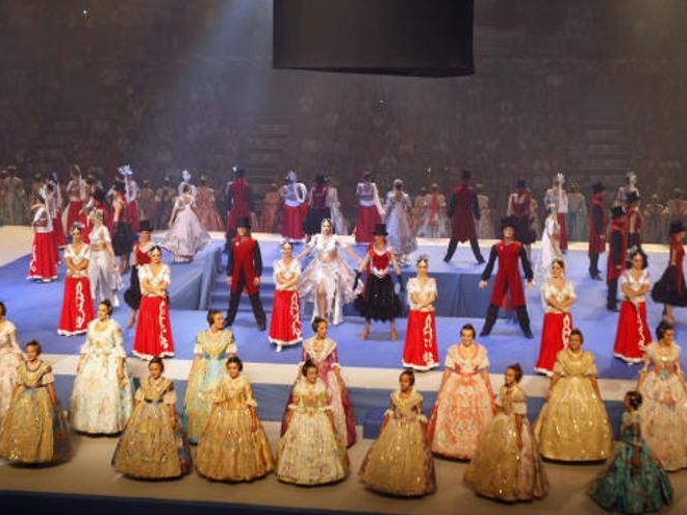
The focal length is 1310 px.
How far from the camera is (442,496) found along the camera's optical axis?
9090mm

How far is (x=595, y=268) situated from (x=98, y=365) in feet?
21.0

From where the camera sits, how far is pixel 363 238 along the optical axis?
15.8 metres

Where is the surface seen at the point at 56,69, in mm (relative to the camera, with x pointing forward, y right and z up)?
(22378, -4914, 3228)

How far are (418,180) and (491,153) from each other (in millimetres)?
1270

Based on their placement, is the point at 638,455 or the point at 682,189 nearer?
the point at 638,455

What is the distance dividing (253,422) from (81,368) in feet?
5.32

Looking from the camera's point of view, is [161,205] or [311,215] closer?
[311,215]

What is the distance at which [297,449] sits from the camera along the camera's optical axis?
361 inches

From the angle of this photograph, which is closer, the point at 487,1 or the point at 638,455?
the point at 638,455

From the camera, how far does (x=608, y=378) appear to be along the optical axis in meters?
10.8

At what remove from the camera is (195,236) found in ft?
48.5

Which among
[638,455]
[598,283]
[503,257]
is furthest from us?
[598,283]

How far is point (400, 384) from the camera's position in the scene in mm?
9383

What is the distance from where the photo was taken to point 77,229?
38.9 feet

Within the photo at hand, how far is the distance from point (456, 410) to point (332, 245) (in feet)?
9.30

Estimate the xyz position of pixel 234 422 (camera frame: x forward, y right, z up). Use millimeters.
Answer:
(9223, -767, -1166)

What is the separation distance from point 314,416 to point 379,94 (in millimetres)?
13448

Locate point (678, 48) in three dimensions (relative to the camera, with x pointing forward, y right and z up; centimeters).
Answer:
(2161, 549, 344)

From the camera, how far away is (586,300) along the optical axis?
13471 mm

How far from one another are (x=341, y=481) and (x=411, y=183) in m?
12.7

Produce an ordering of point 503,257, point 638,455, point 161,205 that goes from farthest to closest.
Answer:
point 161,205
point 503,257
point 638,455

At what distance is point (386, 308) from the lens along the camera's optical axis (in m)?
11.7
